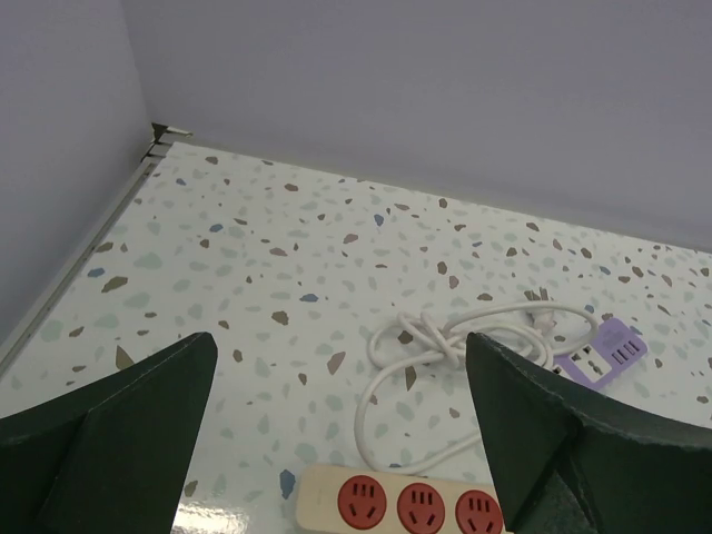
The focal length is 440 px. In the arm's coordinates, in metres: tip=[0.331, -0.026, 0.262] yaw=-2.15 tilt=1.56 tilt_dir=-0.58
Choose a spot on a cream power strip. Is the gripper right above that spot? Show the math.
Cream power strip: pixel (339, 500)
Spot straight below the gripper: (305, 502)
Offset right in the picture ≈ 0.025 m
Offset up in the picture ≈ 0.002 m
Picture right, in the arm's axes = (cos(yaw), sin(yaw)) = (cos(-2.15), sin(-2.15)) = (-0.547, -0.837)
Picture up, in the arm's axes = (-sin(yaw), cos(yaw)) = (0.837, -0.547)
Move = offset right × picture right + offset up × picture up = 0.025 × (-0.547, -0.837) + 0.002 × (0.837, -0.547) = (-0.012, -0.022) m
New position = tip + move = (0.331, -0.026) + (-0.012, -0.022) = (0.319, -0.048) m
Length of the move = √((-0.012)² + (-0.022)²) = 0.025 m
Lined up (within 0.02 m)? 0.025 ≥ 0.02, so no
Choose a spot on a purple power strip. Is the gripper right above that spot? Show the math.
Purple power strip: pixel (616, 344)
Spot straight below the gripper: (305, 502)
Offset right in the picture ≈ 0.313 m
Offset up in the picture ≈ 0.158 m
Picture right, in the arm's axes = (cos(yaw), sin(yaw)) = (cos(-2.15), sin(-2.15)) = (-0.547, -0.837)
Picture up, in the arm's axes = (-sin(yaw), cos(yaw)) = (0.837, -0.547)
Move = offset right × picture right + offset up × picture up = 0.313 × (-0.547, -0.837) + 0.158 × (0.837, -0.547) = (-0.039, -0.348) m
New position = tip + move = (0.331, -0.026) + (-0.039, -0.348) = (0.292, -0.374) m
Length of the move = √((-0.039)² + (-0.348)²) = 0.350 m
Lined up (within 0.02 m)? 0.350 ≥ 0.02, so no
